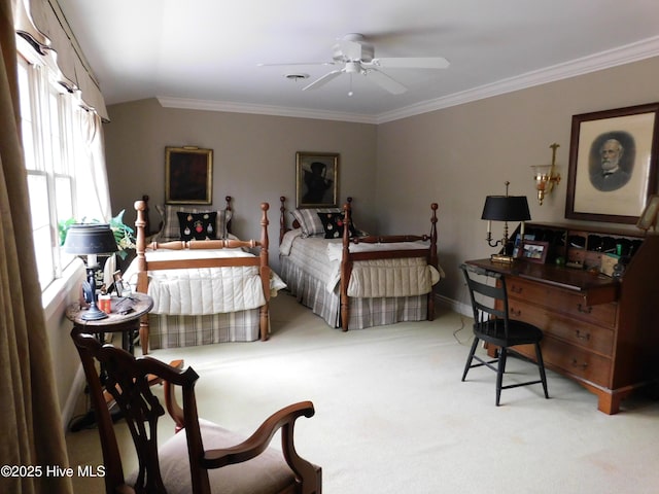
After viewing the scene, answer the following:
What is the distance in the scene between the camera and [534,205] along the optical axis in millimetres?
4051

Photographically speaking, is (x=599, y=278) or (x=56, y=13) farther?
(x=599, y=278)

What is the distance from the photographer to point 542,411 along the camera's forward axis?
2.85 meters

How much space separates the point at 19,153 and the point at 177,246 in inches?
108

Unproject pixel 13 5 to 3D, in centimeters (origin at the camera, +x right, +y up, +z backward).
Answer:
(-113, 87, -159)

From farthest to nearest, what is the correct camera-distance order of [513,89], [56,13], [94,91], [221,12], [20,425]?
[513,89]
[94,91]
[221,12]
[56,13]
[20,425]

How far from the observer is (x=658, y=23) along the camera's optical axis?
273 cm

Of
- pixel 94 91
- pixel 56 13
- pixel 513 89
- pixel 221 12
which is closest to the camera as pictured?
pixel 56 13

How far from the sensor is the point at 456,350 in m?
3.87

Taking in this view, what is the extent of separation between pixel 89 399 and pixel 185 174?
3302mm

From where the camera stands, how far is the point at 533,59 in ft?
11.6

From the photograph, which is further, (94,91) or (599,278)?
(94,91)

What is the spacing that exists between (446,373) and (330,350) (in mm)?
998

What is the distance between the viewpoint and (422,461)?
7.57ft

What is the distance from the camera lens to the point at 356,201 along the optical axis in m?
6.50

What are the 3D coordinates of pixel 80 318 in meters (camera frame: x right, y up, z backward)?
(-1.38, -0.40, -2.47)

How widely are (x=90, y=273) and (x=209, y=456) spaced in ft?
5.76

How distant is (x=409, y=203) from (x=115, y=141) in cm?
367

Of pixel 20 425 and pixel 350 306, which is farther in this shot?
pixel 350 306

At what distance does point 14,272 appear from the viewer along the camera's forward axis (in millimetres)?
1053

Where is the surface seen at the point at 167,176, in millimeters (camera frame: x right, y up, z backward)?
(-1989, 865, -5453)

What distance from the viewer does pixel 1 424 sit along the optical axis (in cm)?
97

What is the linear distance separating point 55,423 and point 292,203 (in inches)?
201
